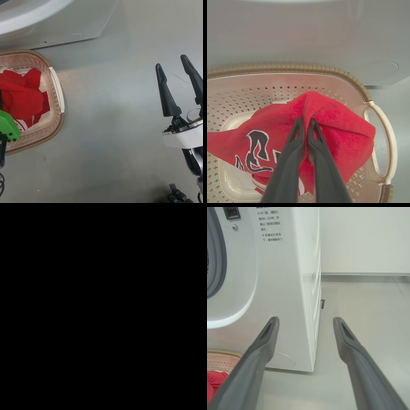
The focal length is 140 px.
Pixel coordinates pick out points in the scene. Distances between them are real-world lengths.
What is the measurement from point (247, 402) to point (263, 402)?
435mm

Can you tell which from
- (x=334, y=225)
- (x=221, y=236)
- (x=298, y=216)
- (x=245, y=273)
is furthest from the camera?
(x=334, y=225)

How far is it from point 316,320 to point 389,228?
59.2cm

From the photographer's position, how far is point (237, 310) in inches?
12.29

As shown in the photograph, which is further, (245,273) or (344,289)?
(344,289)

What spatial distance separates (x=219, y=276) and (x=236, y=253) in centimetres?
6.6

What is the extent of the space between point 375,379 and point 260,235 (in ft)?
0.704

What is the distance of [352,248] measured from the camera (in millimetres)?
780

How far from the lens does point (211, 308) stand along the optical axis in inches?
12.71

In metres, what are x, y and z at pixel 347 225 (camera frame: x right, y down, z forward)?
(0.188, -0.408, 0.716)

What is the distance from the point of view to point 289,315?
0.285m

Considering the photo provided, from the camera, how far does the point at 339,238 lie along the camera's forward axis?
2.481 feet

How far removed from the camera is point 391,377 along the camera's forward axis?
442mm

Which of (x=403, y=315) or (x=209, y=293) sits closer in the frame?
(x=209, y=293)

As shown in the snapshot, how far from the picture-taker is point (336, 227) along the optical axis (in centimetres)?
72.5

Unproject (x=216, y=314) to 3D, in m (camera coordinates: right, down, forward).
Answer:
(-0.234, 0.015, 0.332)

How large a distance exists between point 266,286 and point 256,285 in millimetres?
20

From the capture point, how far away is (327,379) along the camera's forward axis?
17.61 inches

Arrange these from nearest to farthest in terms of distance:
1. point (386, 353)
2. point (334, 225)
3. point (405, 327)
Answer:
point (386, 353) < point (405, 327) < point (334, 225)

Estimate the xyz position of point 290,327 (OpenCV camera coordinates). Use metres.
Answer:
(-0.041, 0.042, 0.309)

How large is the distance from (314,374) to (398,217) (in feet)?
2.550

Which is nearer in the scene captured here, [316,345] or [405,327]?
[316,345]

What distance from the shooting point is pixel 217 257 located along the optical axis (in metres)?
0.240
